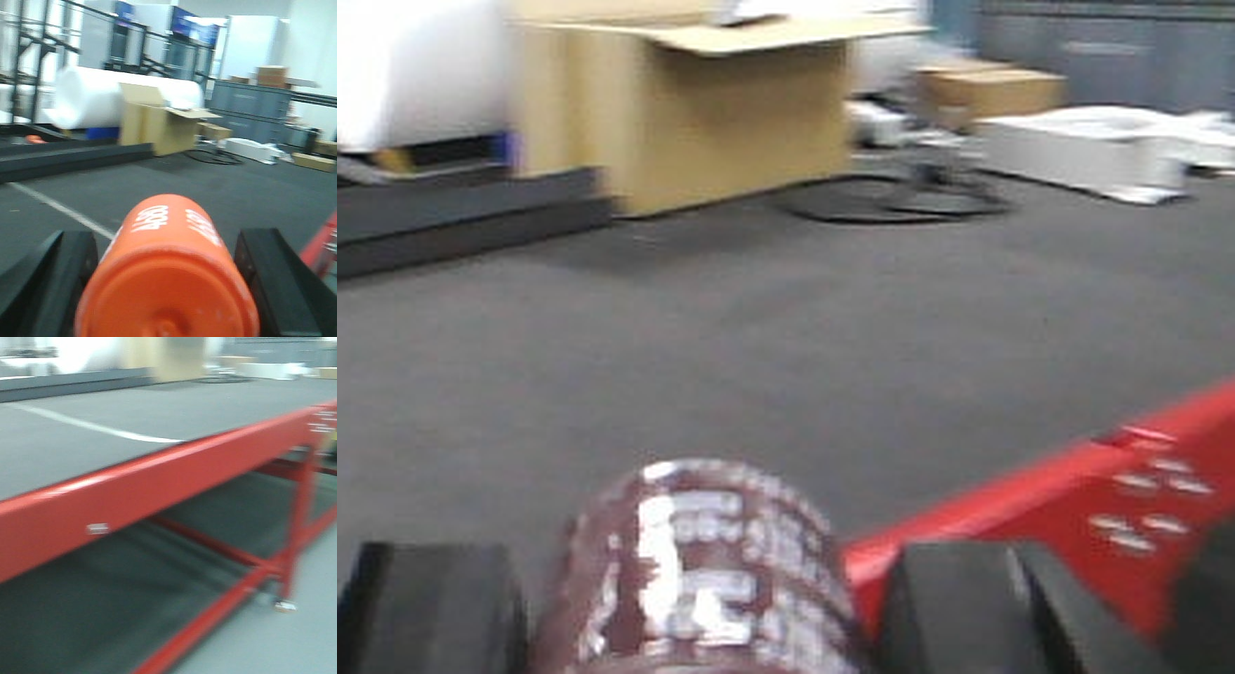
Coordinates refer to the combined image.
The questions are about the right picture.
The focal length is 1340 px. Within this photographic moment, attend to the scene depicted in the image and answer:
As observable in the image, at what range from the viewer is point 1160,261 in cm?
155.3

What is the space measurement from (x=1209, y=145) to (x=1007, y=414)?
106.9cm

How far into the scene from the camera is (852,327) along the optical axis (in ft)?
4.317

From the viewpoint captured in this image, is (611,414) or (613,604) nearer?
(613,604)

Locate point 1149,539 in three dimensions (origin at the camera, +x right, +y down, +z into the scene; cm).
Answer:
(27.0, 15.1, 103.9)

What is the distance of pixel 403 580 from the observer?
113 mm

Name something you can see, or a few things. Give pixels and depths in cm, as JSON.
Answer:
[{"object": "open cardboard box", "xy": [672, 88], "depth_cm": 167.2}, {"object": "cylindrical capacitor", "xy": [705, 645], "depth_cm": 10.1}]

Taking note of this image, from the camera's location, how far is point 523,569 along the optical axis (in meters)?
0.873

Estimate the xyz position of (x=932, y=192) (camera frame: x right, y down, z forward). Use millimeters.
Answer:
(200, -202, 1869)

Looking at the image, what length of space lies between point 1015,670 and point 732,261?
1.434 m

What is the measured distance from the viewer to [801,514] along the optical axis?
128 mm

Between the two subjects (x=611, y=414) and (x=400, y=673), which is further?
(x=611, y=414)

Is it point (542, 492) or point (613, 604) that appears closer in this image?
point (613, 604)

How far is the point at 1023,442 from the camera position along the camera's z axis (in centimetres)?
104.9

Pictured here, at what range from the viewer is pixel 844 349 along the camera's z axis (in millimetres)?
1256

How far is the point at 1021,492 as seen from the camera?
37.17 inches

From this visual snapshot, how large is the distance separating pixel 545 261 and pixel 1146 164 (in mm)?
854
